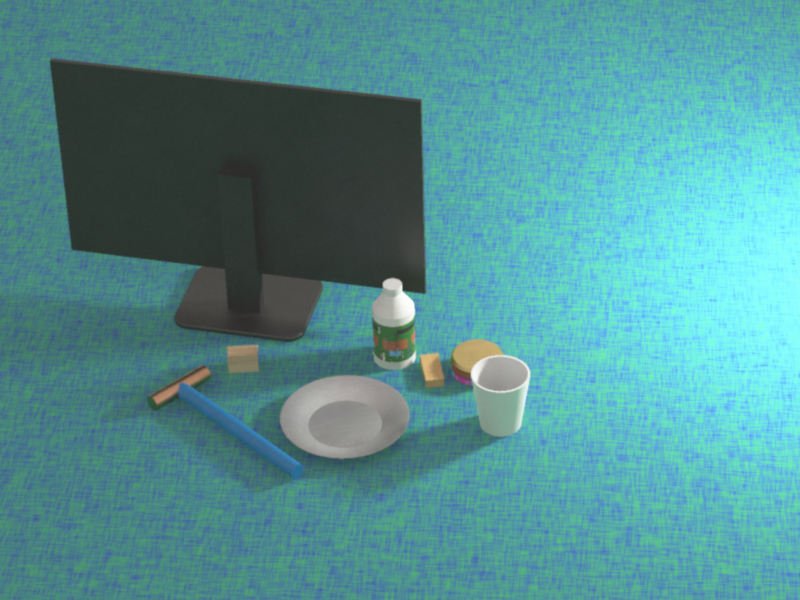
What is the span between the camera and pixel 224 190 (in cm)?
455.6

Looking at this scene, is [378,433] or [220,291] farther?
[220,291]

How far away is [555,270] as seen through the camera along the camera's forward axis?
15.694ft

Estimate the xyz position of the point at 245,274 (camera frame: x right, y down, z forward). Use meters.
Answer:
(-0.251, -0.041, 4.650)

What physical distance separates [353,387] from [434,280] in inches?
12.69

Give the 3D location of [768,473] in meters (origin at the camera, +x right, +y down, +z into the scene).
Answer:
(0.562, 0.265, 4.363)

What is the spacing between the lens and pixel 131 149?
15.037ft

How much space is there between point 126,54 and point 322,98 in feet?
3.291

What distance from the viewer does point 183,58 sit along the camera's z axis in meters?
5.332

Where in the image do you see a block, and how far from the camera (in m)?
(431,370), 4.556 m

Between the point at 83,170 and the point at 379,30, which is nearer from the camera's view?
the point at 83,170

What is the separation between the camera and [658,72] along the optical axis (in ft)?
17.245

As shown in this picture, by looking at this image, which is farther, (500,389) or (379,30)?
(379,30)

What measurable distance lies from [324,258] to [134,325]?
338mm

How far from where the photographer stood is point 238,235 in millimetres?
4605

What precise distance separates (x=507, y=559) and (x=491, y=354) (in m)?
0.443

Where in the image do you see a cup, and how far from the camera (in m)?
(500, 393), 4.377 m

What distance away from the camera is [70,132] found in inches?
180.76

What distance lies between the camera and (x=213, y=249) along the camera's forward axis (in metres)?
4.669
